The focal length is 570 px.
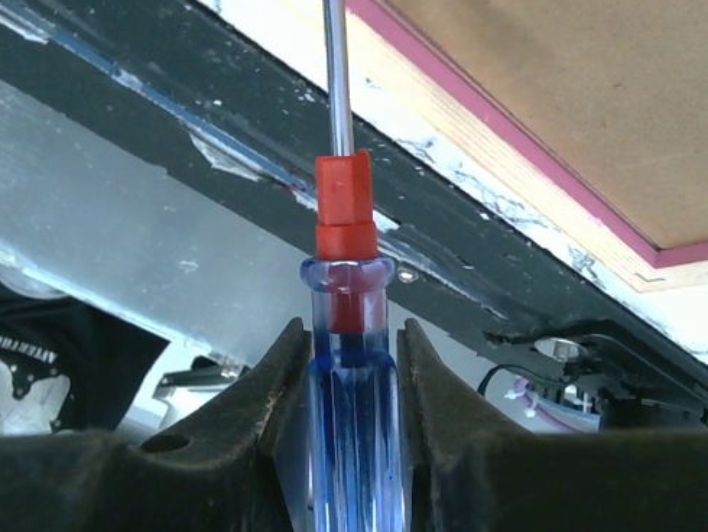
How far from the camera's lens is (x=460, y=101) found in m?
0.154

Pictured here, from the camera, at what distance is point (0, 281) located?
822 mm

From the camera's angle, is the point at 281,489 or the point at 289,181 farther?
the point at 289,181

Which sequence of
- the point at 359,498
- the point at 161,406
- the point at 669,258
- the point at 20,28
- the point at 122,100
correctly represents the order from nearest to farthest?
1. the point at 359,498
2. the point at 669,258
3. the point at 20,28
4. the point at 122,100
5. the point at 161,406

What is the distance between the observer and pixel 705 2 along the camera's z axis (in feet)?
0.368

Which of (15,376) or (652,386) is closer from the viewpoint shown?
(652,386)

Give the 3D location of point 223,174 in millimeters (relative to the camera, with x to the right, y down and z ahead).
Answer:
(-63, -44, 277)

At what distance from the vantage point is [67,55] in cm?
23.1

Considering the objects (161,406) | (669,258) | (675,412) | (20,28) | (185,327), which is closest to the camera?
(669,258)

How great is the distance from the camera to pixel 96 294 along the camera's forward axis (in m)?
0.622

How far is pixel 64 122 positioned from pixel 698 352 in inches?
13.38

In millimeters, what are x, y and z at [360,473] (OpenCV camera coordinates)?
(1, 41, 114)

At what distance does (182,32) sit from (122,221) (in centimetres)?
22.1

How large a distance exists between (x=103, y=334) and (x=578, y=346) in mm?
849

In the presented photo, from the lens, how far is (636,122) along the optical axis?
0.481 feet

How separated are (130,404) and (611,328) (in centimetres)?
91.3

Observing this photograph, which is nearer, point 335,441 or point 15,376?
point 335,441

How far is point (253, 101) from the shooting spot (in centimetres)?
22.2

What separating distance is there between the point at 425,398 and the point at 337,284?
36 millimetres

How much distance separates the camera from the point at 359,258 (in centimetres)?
11.6

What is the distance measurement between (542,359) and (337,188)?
0.276 meters

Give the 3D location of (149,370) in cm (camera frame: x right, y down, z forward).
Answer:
(-36.4, 18.7, 103.7)

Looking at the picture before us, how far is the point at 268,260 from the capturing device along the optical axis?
1.190ft
